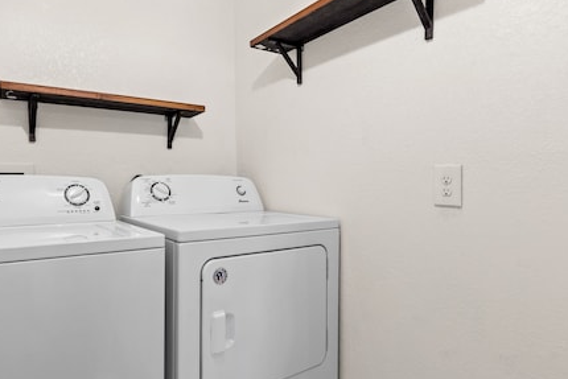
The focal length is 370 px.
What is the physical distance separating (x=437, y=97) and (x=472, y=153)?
0.72 ft

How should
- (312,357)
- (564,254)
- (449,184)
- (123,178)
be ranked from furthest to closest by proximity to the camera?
(123,178)
(312,357)
(449,184)
(564,254)

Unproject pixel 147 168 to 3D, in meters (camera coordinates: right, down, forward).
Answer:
(-0.74, -0.11, 1.94)

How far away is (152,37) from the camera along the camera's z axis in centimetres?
193

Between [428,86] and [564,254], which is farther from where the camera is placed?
[428,86]

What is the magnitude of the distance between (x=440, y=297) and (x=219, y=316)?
713 mm

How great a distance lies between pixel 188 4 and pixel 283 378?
1.95 meters

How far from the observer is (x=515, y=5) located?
3.52ft

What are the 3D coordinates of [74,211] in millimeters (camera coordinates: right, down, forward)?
(-829, 88, 1397)

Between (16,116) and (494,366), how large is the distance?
2.02 metres

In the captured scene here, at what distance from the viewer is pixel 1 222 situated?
4.09 feet

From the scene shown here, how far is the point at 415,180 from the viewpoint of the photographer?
132cm

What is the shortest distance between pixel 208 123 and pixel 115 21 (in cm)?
71

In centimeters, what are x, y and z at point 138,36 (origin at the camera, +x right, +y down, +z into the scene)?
(-77, -81, 188)

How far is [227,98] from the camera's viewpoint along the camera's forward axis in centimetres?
223

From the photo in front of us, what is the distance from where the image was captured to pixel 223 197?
6.08 ft

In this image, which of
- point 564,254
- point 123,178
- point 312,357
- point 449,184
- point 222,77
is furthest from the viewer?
point 222,77

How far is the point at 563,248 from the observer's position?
1014mm

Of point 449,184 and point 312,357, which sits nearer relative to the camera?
point 449,184

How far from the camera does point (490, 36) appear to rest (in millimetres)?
1128

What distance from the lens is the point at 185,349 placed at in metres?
1.16

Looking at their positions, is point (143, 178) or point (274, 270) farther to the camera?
point (143, 178)

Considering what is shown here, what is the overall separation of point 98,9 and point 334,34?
1.17 m
